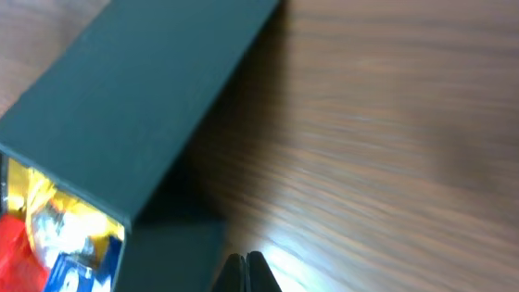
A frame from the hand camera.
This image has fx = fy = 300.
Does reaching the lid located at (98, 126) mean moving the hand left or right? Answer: Left!
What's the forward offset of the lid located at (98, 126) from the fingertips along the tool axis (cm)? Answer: The lid located at (98, 126): 11.2 cm.
